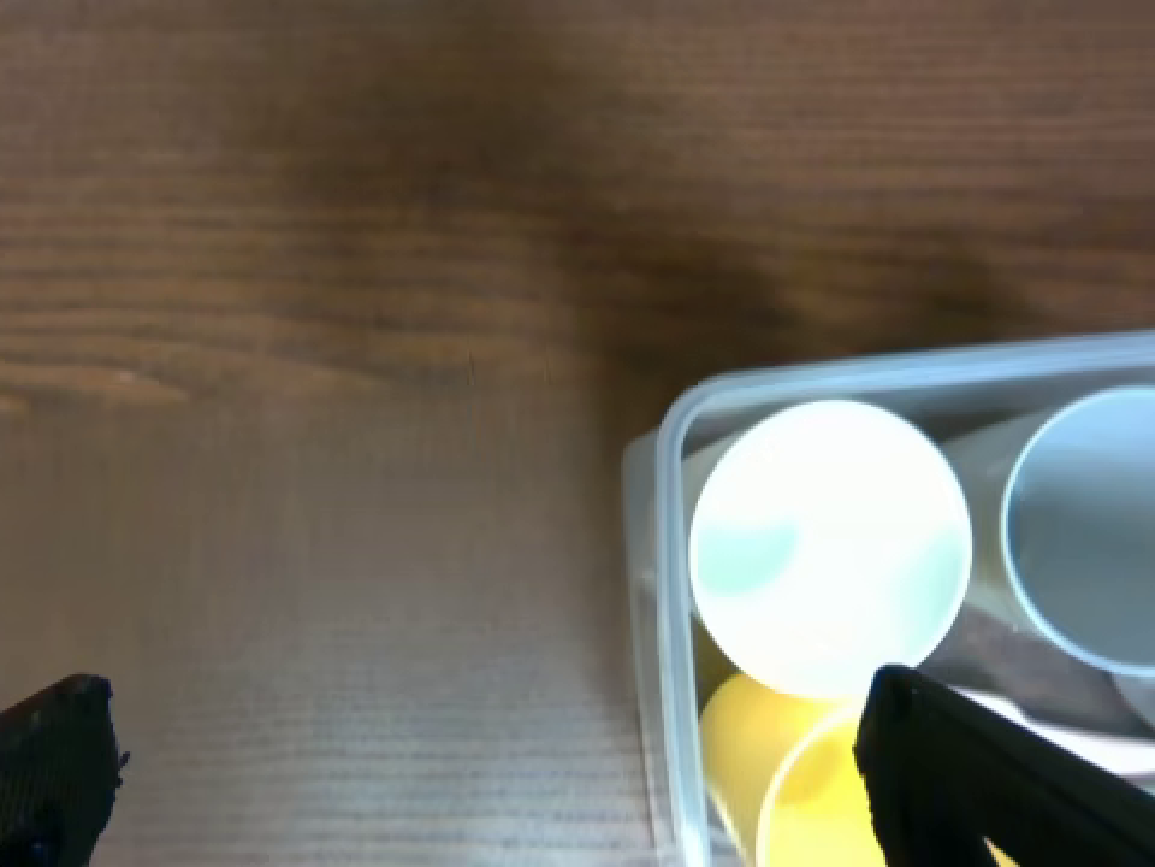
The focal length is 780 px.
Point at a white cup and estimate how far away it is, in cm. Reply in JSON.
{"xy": [828, 518], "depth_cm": 21.4}
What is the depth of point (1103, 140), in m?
0.309
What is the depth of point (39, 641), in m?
0.283
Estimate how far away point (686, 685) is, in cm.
19.9
